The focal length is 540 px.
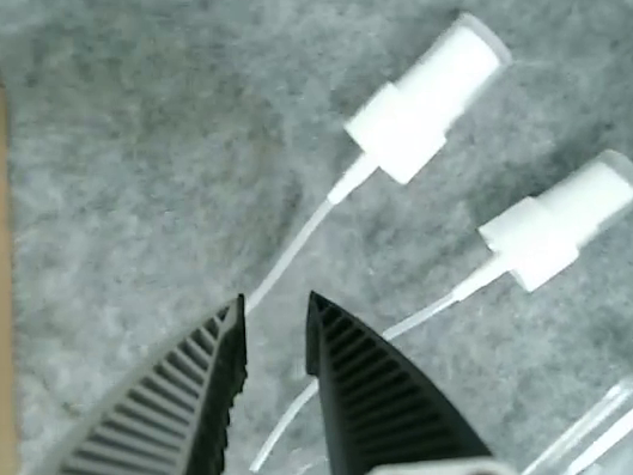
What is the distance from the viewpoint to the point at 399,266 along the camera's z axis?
165 millimetres

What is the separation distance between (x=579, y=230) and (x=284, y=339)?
0.09 meters

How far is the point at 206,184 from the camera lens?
16.0cm

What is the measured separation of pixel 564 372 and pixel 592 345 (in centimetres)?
1.3

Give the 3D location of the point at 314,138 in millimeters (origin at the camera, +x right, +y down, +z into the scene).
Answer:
(-1, -28, 153)

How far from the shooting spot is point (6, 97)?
15.4cm

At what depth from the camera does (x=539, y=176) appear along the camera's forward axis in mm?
154

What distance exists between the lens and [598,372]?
0.575ft

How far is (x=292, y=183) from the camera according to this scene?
158 millimetres

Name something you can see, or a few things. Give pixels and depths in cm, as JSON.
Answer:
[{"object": "loose white spray tops", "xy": [426, 99], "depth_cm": 14.6}]

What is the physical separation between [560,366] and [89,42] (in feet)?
0.56

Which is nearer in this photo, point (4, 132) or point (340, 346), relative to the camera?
point (340, 346)

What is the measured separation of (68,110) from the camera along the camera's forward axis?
6.08 inches

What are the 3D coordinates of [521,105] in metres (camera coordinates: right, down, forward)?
(0.054, -0.035, 0.147)

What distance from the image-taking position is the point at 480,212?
0.16m

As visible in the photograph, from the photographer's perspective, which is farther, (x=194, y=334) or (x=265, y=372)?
(x=265, y=372)

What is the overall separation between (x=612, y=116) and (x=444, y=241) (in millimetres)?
54
